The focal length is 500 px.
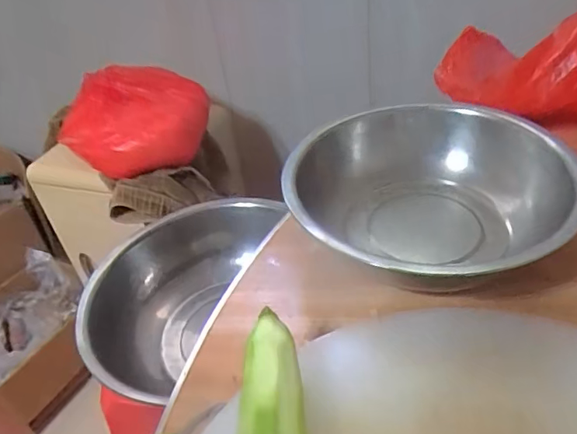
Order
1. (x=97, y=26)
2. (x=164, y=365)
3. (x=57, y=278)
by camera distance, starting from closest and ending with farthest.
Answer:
1. (x=164, y=365)
2. (x=97, y=26)
3. (x=57, y=278)

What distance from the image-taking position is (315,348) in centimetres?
38.6

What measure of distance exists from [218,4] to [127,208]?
35.1 centimetres

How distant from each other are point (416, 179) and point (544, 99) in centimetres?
17.9

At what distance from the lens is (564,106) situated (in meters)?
0.576

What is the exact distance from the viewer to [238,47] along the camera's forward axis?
0.791 meters

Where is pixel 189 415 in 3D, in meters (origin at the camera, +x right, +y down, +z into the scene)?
(-0.076, 0.154, 0.389)

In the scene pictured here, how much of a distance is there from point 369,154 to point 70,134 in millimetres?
541

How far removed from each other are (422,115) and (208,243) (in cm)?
42.2

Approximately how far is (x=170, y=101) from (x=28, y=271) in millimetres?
727

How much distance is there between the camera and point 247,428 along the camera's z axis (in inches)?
11.89

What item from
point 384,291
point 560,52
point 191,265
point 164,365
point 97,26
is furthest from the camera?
point 97,26

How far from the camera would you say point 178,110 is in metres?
0.881

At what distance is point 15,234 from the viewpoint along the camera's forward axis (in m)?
1.322

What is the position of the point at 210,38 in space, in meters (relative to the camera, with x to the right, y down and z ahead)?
(-0.134, -0.306, 0.851)

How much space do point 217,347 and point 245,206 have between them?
41.3cm

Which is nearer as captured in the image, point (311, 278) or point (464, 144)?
point (311, 278)

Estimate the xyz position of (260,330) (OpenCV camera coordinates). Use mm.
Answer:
(-20, 80, 354)

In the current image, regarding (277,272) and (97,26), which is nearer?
(277,272)

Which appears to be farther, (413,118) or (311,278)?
(413,118)

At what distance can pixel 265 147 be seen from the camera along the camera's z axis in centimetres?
108.5

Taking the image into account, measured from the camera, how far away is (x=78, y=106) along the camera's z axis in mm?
847

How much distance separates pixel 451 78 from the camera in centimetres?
61.4
